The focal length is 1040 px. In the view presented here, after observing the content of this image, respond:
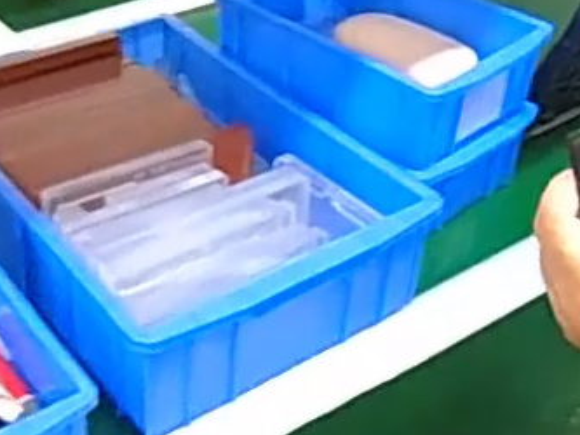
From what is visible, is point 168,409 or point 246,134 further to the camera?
point 246,134

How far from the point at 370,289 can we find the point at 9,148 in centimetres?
22.9

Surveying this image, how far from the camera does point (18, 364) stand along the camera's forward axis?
1.821 ft

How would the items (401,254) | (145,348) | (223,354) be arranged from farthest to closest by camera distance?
(401,254), (223,354), (145,348)

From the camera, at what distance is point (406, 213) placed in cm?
57.3

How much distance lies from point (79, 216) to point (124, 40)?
223 mm

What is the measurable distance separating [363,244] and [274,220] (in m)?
0.05

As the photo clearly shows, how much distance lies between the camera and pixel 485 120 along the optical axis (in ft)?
2.22

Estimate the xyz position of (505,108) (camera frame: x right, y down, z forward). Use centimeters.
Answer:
(14.1, -7.1, 68.6)

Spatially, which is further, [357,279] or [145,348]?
[357,279]

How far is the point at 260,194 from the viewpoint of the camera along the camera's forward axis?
0.59m

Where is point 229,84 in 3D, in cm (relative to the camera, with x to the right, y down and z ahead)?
(-4.1, -9.0, 69.8)

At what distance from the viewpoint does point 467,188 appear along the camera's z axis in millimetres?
698

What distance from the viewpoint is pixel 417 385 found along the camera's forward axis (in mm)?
571

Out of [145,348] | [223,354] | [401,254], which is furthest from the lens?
[401,254]

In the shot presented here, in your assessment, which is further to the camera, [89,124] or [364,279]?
[89,124]

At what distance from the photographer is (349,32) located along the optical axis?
2.405 ft

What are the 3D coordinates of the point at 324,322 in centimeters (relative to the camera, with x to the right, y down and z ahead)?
(1.9, 5.9, 58.8)

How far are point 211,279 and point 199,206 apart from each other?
5.0 centimetres

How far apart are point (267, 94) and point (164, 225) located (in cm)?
15.7

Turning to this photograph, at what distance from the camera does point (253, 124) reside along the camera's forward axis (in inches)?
26.54

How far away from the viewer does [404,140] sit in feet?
2.10

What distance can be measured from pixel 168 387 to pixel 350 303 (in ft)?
0.41
